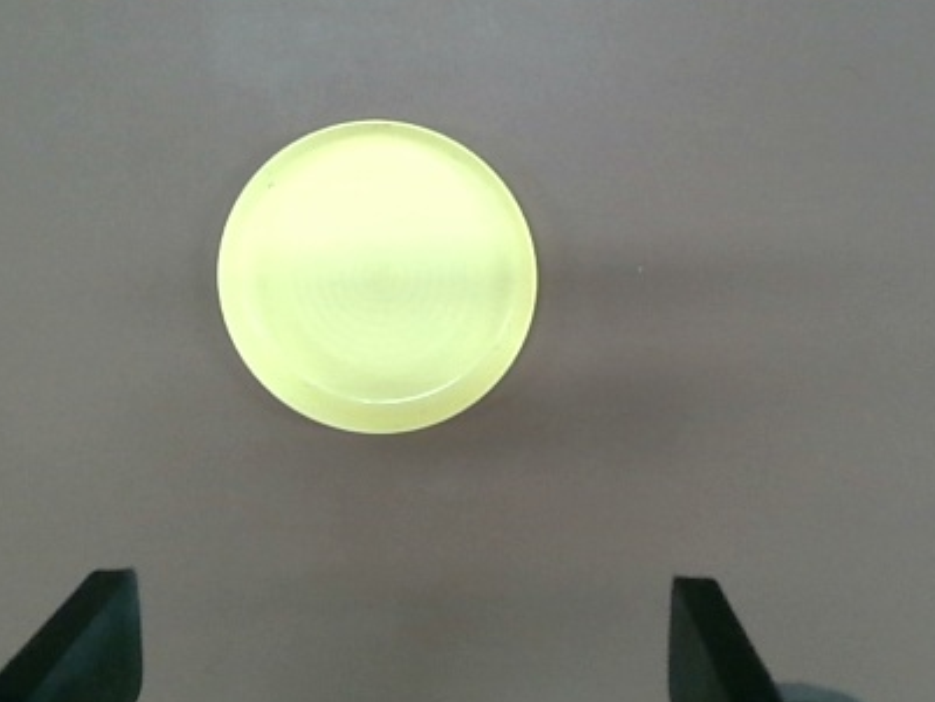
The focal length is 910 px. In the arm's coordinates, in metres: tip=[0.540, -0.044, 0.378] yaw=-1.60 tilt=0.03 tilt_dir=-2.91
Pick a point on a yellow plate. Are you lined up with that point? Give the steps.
Yellow plate: at (376, 253)
Where the gripper would land: (442, 274)
Gap right in the image ~ -0.039 m
Gap up in the image ~ 0.014 m
Image right, in the arm's axes = (cos(yaw), sin(yaw)) = (cos(-1.60), sin(-1.60)) = (-0.029, -1.000)
Image up, in the arm's axes = (-sin(yaw), cos(yaw)) = (1.000, -0.029)
Move = gap right * image right + gap up * image up = -0.039 * (-0.029, -1.000) + 0.014 * (1.000, -0.029) = (0.015, 0.039) m
New position = tip + move = (0.540, -0.044) + (0.015, 0.039) = (0.555, -0.005) m
Length of the move = sqrt(0.015**2 + 0.039**2) = 0.042 m
Lined up (within 0.02 m)? 0.042 >= 0.02, so no
